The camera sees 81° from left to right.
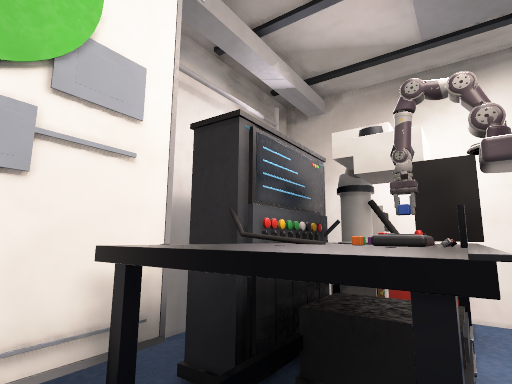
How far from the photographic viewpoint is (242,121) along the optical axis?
1974 millimetres

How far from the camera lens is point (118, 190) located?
121.4 cm

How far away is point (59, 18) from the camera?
1.055m

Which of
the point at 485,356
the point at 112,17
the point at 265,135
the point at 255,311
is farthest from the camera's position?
the point at 485,356

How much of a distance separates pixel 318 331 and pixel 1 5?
1.996 metres

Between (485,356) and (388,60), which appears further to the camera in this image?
(388,60)

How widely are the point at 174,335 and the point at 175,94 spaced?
2.205 m

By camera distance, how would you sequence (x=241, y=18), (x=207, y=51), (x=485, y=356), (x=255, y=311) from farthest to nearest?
(x=207, y=51)
(x=241, y=18)
(x=485, y=356)
(x=255, y=311)

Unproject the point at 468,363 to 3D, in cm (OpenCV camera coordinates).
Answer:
(100.7, 81.3, 142.5)

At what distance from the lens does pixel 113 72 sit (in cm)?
121.9

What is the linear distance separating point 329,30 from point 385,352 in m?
2.928

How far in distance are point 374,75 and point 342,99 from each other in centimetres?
57.1

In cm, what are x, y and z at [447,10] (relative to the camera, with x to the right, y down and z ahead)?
(176.0, -166.9, 276.2)

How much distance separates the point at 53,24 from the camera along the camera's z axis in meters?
1.038

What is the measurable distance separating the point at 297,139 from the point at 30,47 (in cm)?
402.8

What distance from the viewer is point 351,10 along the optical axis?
9.248ft

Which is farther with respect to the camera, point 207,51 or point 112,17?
point 207,51

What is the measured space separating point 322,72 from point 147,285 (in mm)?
3489

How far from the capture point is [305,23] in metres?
2.994

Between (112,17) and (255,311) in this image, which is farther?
(255,311)

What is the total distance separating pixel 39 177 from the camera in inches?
38.98

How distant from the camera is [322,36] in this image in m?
3.183

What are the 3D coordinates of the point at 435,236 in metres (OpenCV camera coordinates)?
(0.834, 0.207, 1.396)
